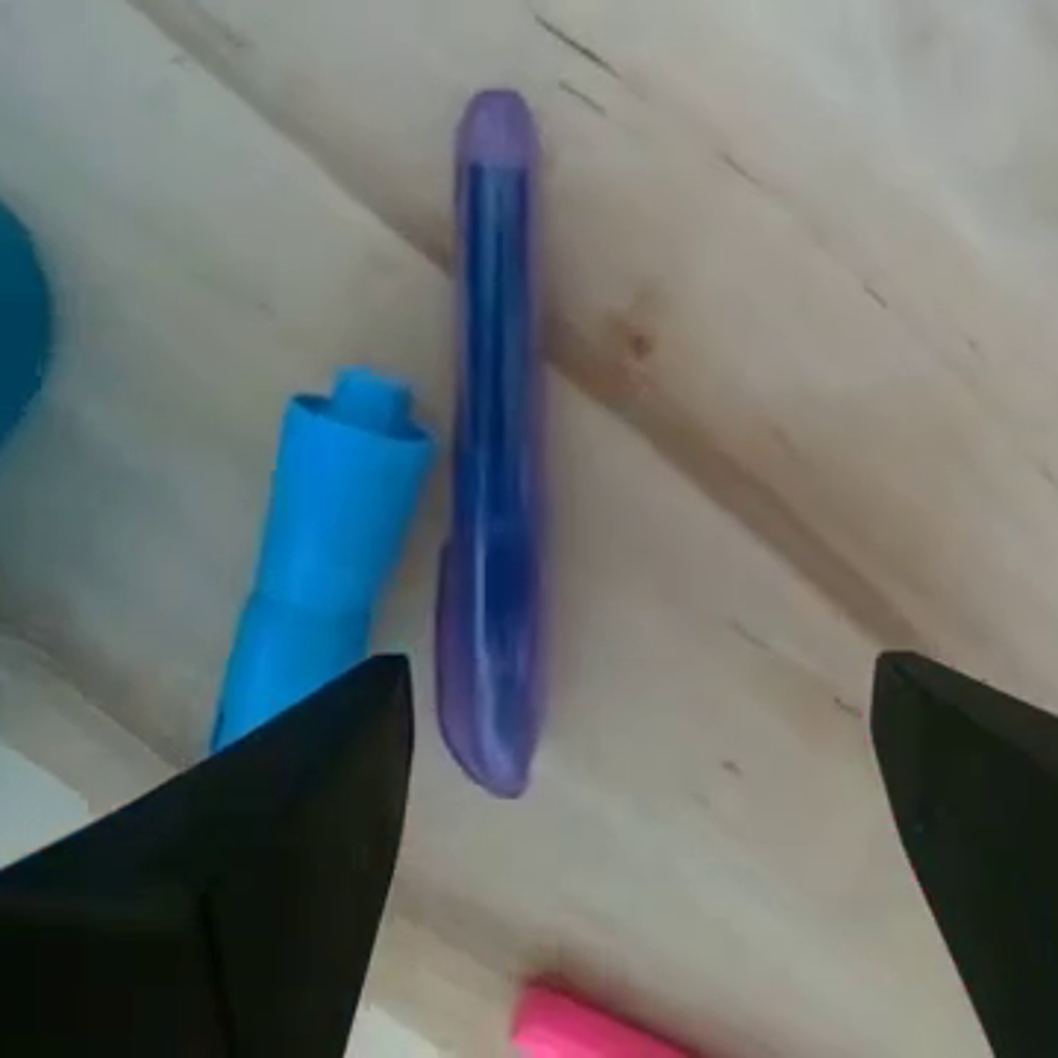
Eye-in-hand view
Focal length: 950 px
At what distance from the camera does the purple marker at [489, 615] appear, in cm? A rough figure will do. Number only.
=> 13
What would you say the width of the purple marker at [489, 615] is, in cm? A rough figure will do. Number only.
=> 1
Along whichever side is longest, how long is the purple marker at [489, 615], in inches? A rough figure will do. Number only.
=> 4
